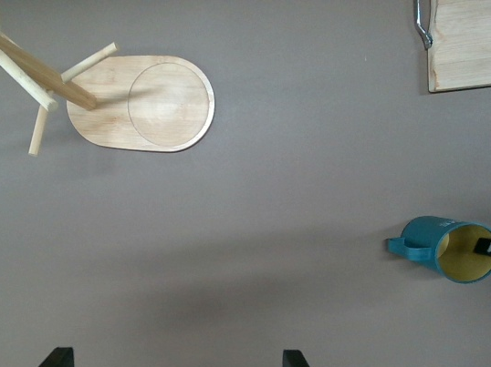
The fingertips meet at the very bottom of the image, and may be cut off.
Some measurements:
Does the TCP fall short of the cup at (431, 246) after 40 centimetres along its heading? No.
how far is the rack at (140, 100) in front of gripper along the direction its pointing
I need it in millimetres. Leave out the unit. 373
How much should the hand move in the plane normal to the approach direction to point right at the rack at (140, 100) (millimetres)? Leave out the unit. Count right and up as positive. [-81, 209]
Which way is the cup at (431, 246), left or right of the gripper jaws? right
